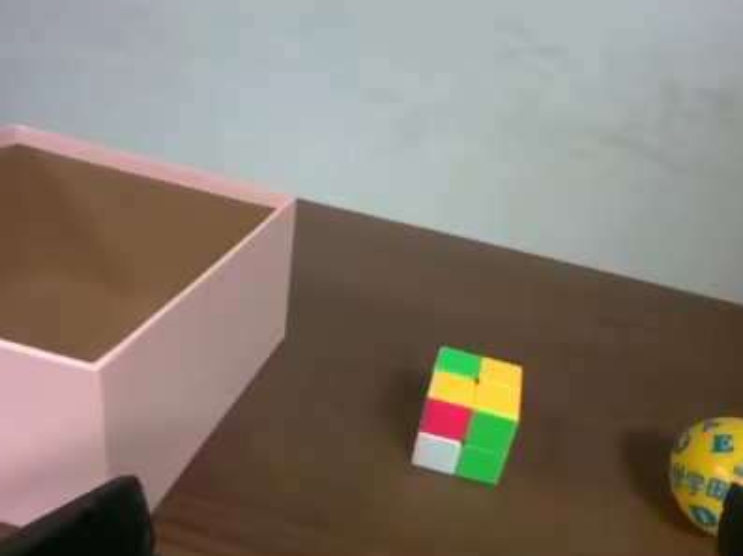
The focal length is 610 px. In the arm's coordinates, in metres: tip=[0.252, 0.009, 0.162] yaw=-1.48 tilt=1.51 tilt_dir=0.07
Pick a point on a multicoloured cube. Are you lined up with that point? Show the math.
Multicoloured cube: at (472, 405)
Spot straight below the gripper: below the image
Gap right in the image: about 0.040 m
Gap up in the image: about 0.184 m
Image right, in the arm's axes = (cos(yaw), sin(yaw)) = (cos(-1.48), sin(-1.48)) = (0.091, -0.996)
Image up, in the arm's axes = (-sin(yaw), cos(yaw)) = (0.996, 0.091)
Move = gap right * image right + gap up * image up = 0.040 * (0.091, -0.996) + 0.184 * (0.996, 0.091) = (0.187, -0.023) m
Goal = tip + move = (0.252, 0.009) + (0.187, -0.023) = (0.439, -0.014) m
Distance to move = sqrt(0.187^2 + (-0.023)^2) = 0.188 m
Lined up (within 0.02 m)? 0.188 >= 0.02, so no
